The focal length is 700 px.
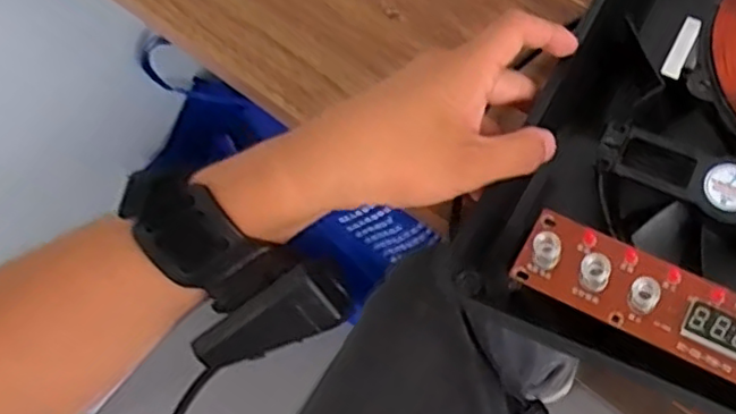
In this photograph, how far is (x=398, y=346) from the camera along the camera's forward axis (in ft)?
1.836

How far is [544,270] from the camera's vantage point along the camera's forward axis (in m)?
0.330

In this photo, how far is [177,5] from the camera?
524 millimetres

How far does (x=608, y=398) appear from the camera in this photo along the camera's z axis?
0.987 meters

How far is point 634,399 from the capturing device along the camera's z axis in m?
0.973

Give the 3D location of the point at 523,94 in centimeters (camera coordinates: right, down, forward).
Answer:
(8.4, -6.0, 37.0)

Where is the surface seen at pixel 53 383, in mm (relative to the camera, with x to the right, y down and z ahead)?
(-132, 79, 355)

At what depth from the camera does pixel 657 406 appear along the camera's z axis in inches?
37.78

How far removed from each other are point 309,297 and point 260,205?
0.151 ft

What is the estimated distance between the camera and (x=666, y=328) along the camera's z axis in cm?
30.3

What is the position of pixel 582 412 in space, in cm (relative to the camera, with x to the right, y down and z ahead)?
(31.8, 30.7, 99.9)

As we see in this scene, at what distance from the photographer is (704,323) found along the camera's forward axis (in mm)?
290

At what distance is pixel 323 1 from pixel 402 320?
24.7 centimetres

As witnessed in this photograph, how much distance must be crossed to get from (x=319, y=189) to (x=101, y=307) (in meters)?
0.107

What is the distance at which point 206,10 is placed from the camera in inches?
19.04
